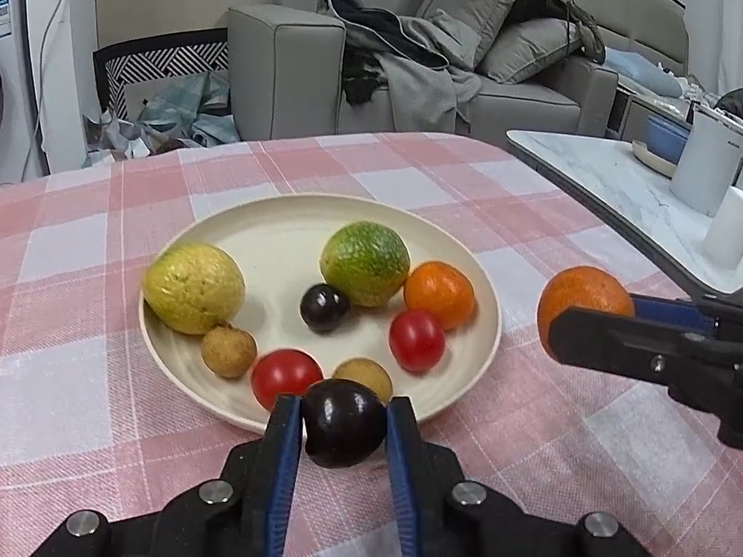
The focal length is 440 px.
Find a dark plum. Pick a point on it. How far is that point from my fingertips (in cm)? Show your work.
Where the fingertips would meet: pixel (340, 408), depth ≈ 13.1 cm
Dark plum: pixel (342, 433), depth ≈ 11.0 cm
Forward = object depth − fingertip depth = 11.0 − 13.1 = -2.1 cm
Right of the fingertips ≈ 0.1 cm
Down from the fingertips ≈ 0.1 cm
Total distance = √(forward² + right² + down²) = √((-2.1)² + 0.1² + 0.1²) = 2.1 cm
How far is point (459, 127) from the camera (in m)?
1.221
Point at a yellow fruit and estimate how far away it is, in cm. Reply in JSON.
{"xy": [192, 298], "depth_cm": 20.0}
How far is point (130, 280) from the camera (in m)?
0.264
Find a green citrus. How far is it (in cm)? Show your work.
Position in the image: (366, 263)
Edges: (333, 233), (399, 290)
Span in the image = √((399 − 333)² + (290 − 233)²) = 87 px
Physical span ≈ 4.7 cm
Distance from the camera = focal length × physical span / span in the image = 440 × 4.7 / 87 = 23.8 cm
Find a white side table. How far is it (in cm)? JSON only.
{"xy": [605, 182], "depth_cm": 72.8}
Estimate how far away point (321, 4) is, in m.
1.127
